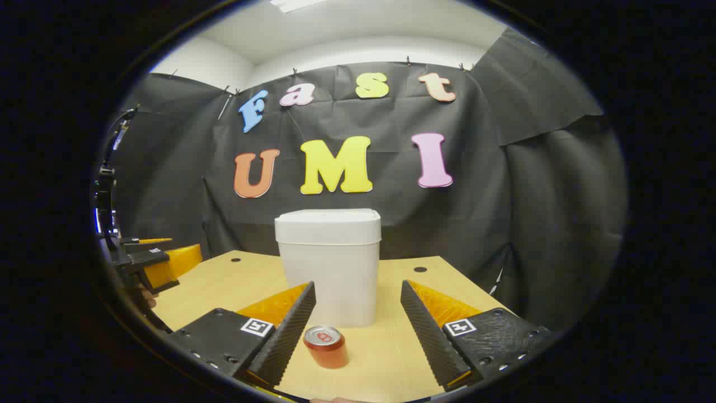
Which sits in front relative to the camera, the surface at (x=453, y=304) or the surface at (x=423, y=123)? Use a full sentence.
Of the surface at (x=453, y=304) and the surface at (x=423, y=123), the camera is closer to the surface at (x=453, y=304).

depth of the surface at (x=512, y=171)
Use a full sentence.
In camera coordinates, the surface at (x=512, y=171) has a depth of 24.9 inches.

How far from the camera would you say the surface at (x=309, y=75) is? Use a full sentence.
Along the camera's viewing axis, the surface at (x=309, y=75) is 33.3 inches out.

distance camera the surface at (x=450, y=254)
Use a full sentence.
The surface at (x=450, y=254) appears at a camera distance of 30.1 inches.

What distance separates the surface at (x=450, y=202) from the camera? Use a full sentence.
The estimated depth of the surface at (x=450, y=202) from the camera is 29.4 inches.

